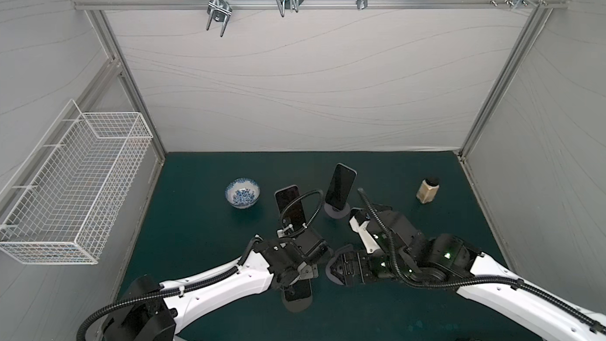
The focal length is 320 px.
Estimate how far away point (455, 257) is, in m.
0.494
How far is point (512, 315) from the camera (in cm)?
46.2
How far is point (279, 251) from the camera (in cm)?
59.6
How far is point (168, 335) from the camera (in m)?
0.409
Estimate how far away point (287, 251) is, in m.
0.640
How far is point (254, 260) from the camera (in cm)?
56.1
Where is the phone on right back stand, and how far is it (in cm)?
(342, 180), 110.1 cm
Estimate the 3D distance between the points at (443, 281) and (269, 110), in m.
0.826
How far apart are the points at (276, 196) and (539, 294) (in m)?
0.607
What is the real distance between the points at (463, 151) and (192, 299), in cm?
116.9
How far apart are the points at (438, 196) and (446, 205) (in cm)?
5.1
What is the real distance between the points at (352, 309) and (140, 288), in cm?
58.6
